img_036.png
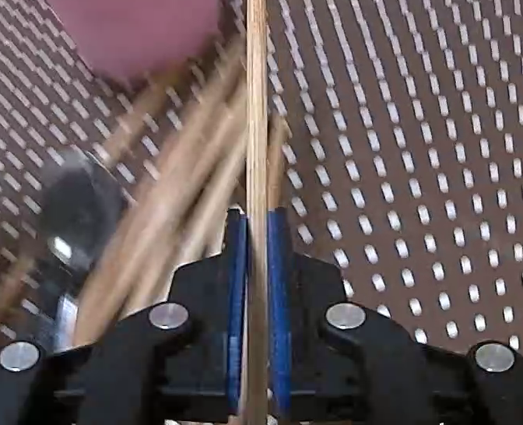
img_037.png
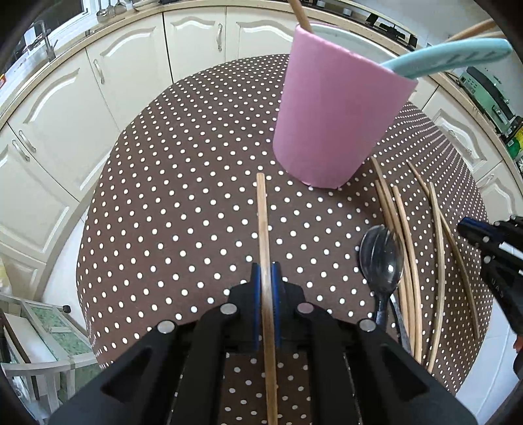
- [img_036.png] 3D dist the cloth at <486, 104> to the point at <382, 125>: 2.0 inches.
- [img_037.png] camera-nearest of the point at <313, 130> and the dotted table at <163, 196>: The point at <313, 130>.
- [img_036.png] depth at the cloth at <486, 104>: 7.6 inches.
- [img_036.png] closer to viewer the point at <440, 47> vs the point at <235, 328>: The point at <235, 328>.
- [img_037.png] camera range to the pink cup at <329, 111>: 3.7 inches.
